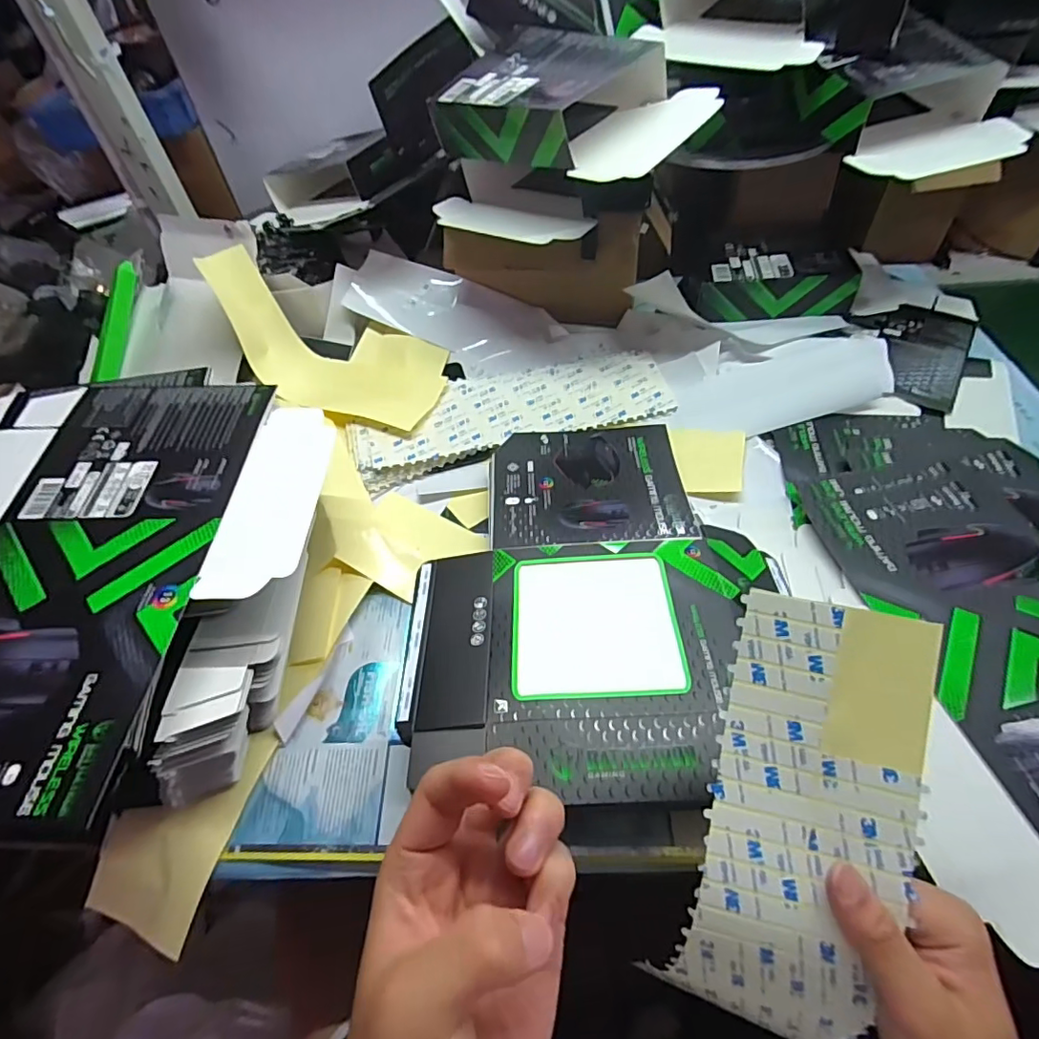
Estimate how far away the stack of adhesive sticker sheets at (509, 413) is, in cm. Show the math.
Edges: (351, 453), (660, 372)
Physical size ≈ 36.9 cm
Size in pixels = sqrt((660 - 351)^2 + (453 - 372)^2) = 319 px
Focal length ≈ 550 px
Depth = focal length * physical size / size in pixels = 550 * 36.9 / 319 = 63.6 cm
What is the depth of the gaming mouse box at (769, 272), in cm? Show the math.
Edges: (678, 283), (861, 274)
Physical size ≈ 24.3 cm
Size in pixels = sqrt((861 - 678)^2 + (283 - 274)^2) = 183 px
Depth = focal length * physical size / size in pixels = 550 * 24.3 / 183 = 73.0 cm
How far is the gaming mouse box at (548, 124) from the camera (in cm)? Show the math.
Edges: (443, 90), (710, 119)
Physical size ≈ 27.0 cm
Size in pixels = sqrt((710 - 443)^2 + (119 - 90)^2) = 269 px
Depth = focal length * physical size / size in pixels = 550 * 27.0 / 269 = 55.2 cm
